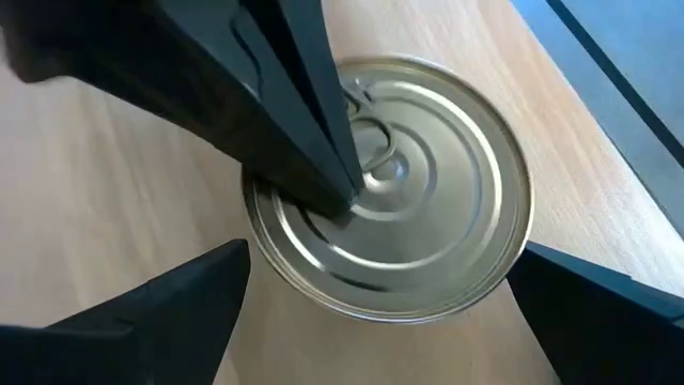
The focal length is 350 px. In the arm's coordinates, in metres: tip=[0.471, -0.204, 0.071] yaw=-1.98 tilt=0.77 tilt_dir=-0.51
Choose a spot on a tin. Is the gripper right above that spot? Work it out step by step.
Tin: at (400, 262)
Where the gripper would land: (380, 251)
Error right in the image ≈ 0.005 m
Error up in the image ≈ -0.006 m
Image right, in the arm's axes = (cos(yaw), sin(yaw)) = (cos(-1.98), sin(-1.98)) = (-0.398, -0.917)
Image up, in the arm's axes = (-sin(yaw), cos(yaw)) = (0.917, -0.398)
Move = error right × image right + error up × image up = 0.005 × (-0.398, -0.917) + (-0.006) × (0.917, -0.398) = (-0.007, -0.002) m
Target = tip + move = (0.471, -0.204) + (-0.007, -0.002) = (0.464, -0.206) m
Length of the move = √((-0.007)² + (-0.002)²) = 0.007 m
Lined up (within 0.02 m)? 0.007 < 0.02, so yes
